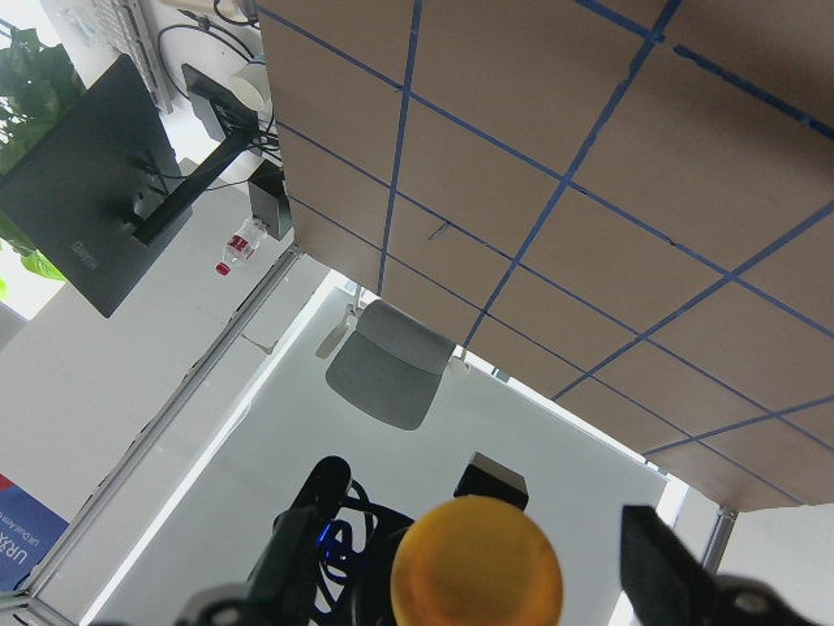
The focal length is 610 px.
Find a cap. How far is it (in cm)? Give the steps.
Pixel: (477, 569)
Endpoints: (394, 560), (558, 560)
Size in pixels = 558 - 394 = 164 px
Real size ~ 4.6 cm
Distance = focal length * real size / size in pixels = 610 * 4.6 / 164 = 17.1 cm
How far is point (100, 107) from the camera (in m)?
0.96
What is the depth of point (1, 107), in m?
2.48
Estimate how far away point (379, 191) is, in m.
1.05
